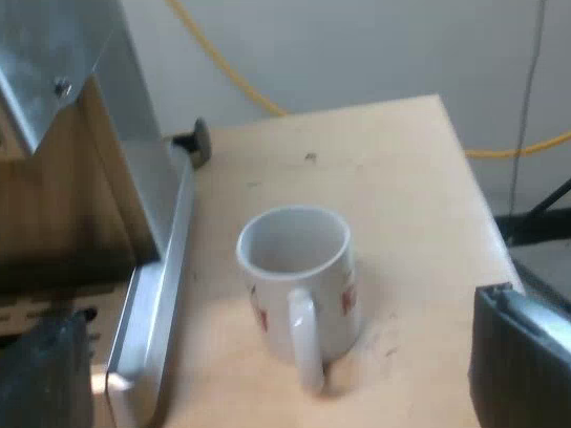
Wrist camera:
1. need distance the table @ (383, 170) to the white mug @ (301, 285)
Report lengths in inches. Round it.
Close to 11 inches.
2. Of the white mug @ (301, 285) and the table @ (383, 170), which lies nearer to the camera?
Going with the white mug.
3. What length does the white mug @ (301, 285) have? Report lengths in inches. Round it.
Looks like 5 inches.
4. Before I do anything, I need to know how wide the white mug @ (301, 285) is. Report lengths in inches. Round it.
3 inches or so.
